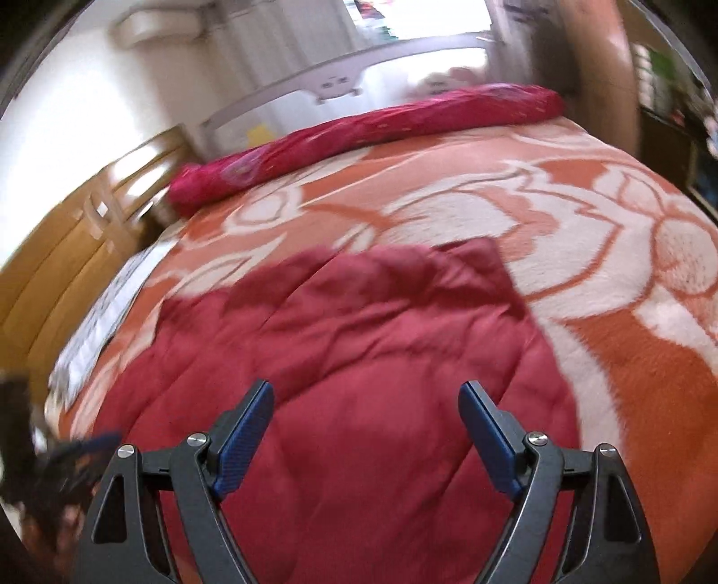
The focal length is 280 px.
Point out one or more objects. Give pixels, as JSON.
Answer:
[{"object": "wooden headboard", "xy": [67, 252]}]

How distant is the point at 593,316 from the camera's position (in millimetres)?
209

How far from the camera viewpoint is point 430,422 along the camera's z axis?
4.98 inches

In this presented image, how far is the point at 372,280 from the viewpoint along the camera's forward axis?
197 mm

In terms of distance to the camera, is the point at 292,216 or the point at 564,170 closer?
the point at 564,170

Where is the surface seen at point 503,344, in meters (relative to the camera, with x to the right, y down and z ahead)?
(0.081, 0.021, 0.149)

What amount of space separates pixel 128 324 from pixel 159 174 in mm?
1105

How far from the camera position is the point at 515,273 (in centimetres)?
28.4

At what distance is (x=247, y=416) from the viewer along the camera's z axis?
86 mm

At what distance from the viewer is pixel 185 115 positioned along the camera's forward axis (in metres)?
1.27

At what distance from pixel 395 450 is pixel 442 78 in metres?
1.59

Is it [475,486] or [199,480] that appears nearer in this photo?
[199,480]

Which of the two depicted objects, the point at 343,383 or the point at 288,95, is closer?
the point at 343,383

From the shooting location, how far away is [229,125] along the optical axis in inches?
51.92

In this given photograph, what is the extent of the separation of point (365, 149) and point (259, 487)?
3.183 feet

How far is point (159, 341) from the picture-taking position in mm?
247

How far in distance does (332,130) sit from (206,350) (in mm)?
970

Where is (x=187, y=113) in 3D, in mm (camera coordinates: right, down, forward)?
(-1272, -1384, 1291)
